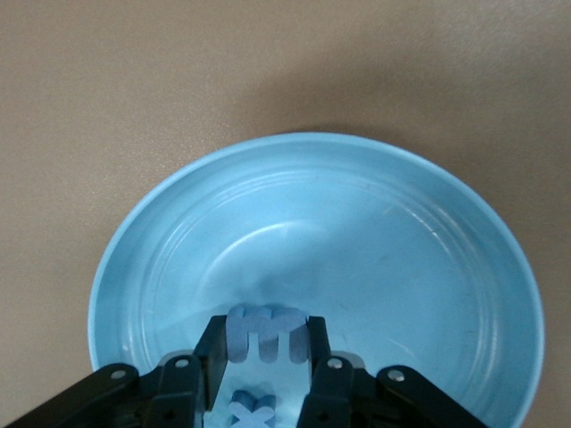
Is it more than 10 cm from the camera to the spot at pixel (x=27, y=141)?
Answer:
Yes
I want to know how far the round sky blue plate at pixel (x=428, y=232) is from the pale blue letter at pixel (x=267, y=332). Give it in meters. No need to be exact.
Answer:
roughly 0.08 m
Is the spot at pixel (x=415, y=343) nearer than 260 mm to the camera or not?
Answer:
Yes
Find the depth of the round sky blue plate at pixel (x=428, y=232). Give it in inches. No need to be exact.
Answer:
About 6 in.
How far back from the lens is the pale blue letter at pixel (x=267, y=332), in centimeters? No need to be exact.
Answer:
15 cm or so.
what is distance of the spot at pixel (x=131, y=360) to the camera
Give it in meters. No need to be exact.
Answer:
About 0.17 m from the camera.
